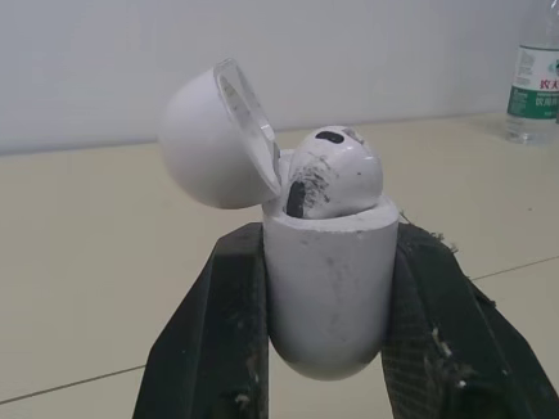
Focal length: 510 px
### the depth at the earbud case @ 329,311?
From the look of it, the earbud case @ 329,311 is 74 mm from the camera.

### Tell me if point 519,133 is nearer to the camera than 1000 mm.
Yes

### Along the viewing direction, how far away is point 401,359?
In camera coordinates, point 401,359 has a depth of 74 mm.

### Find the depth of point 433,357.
From the viewpoint of this photo, point 433,357 is 63 mm away.

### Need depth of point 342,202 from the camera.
The distance from the camera to point 342,202 is 73 mm.

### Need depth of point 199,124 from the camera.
The camera is separated from point 199,124 by 66 mm.

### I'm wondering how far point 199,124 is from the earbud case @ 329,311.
A straight line from the earbud case @ 329,311 to point 199,124 would be 33 mm long.

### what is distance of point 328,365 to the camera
In camera coordinates, point 328,365 has a depth of 78 mm.

